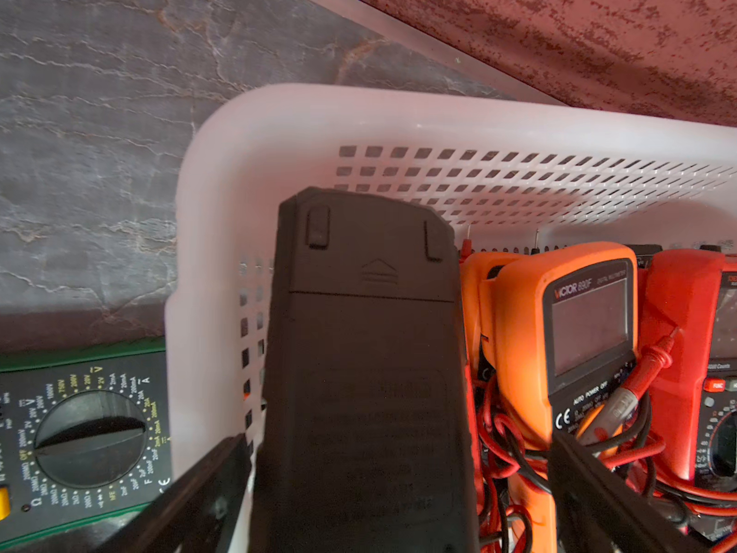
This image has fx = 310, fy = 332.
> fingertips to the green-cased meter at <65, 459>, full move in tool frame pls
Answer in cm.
Left: 15.7cm, down: 5.2cm, forward: 3.2cm.
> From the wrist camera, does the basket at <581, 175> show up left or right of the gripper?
Right.
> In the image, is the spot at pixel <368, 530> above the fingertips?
No.
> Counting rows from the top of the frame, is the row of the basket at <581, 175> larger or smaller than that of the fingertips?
Smaller.
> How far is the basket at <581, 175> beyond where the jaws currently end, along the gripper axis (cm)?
About 10.9cm.
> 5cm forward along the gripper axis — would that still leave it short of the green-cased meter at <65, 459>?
No.
